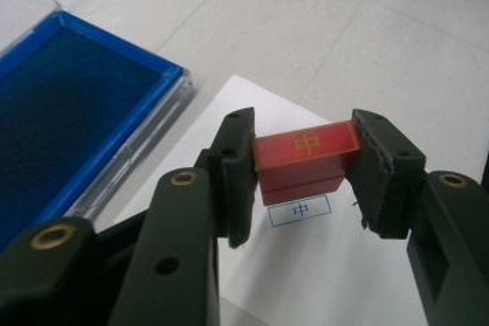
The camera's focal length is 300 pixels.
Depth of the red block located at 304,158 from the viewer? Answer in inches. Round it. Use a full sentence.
The depth of the red block located at 304,158 is 4 in.
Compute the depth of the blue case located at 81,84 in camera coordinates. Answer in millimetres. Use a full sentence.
From the viewpoint of this photo, the blue case located at 81,84 is 150 mm away.
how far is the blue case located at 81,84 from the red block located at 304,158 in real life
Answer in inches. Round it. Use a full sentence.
The vector from the red block located at 304,158 to the blue case located at 81,84 has a length of 5 in.
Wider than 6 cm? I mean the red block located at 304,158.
no
